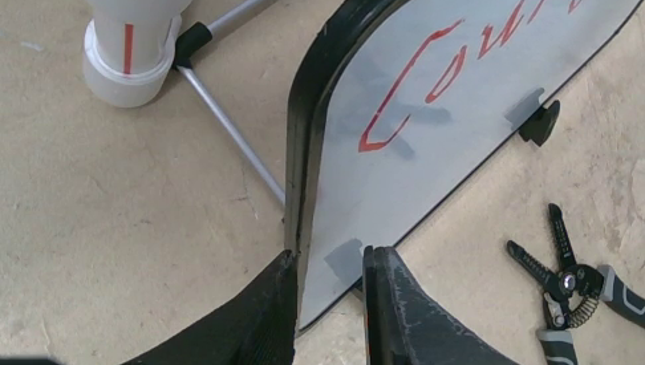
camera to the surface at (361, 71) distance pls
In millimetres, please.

100 mm

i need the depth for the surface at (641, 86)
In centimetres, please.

39.8 cm

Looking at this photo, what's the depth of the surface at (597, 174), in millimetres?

372 mm

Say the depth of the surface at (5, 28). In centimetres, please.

26.1 cm

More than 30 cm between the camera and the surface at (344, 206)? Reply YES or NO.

NO

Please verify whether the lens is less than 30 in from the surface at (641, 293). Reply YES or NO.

YES

